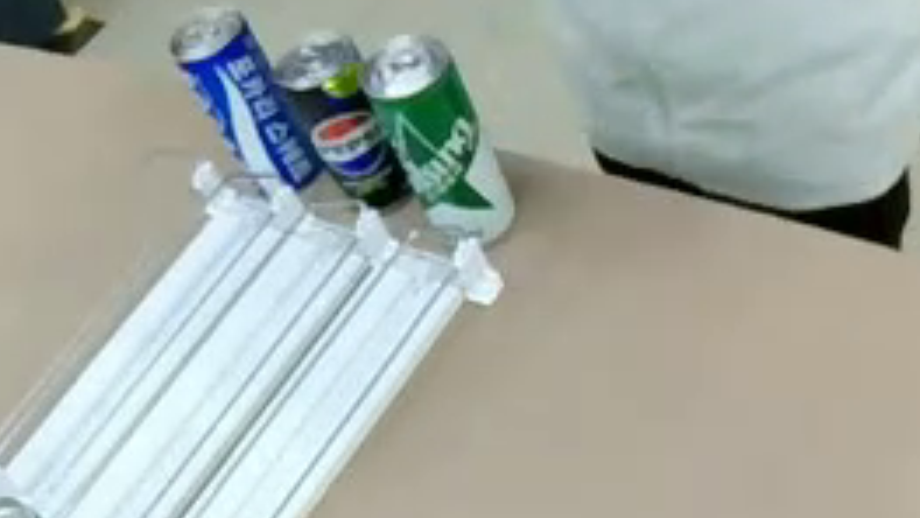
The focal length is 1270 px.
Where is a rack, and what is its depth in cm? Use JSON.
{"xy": [204, 411], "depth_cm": 76.2}
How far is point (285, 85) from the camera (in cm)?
74.7
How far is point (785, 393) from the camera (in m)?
0.612
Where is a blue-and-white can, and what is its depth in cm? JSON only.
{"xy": [218, 54], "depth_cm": 76.9}
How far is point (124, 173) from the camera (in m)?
0.951
